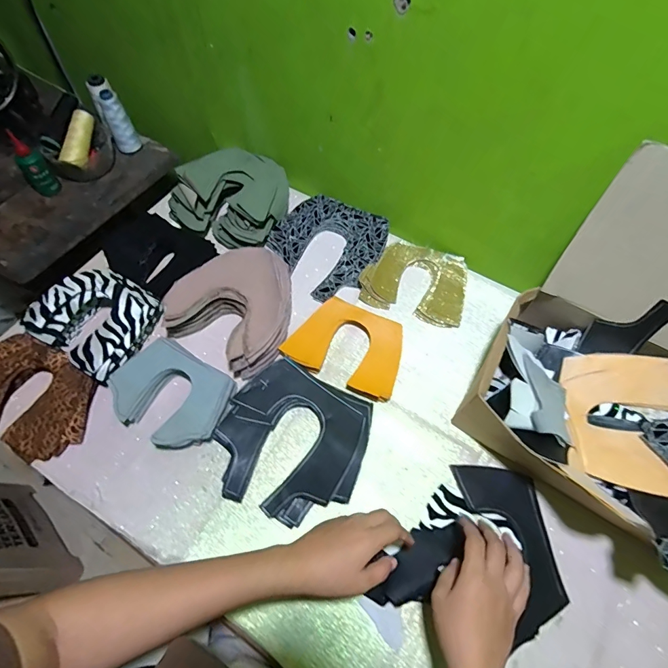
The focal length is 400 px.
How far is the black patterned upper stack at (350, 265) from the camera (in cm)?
69.3
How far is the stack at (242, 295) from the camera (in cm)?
61.2
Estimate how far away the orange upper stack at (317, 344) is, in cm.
59.4
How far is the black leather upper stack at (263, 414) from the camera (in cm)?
53.5
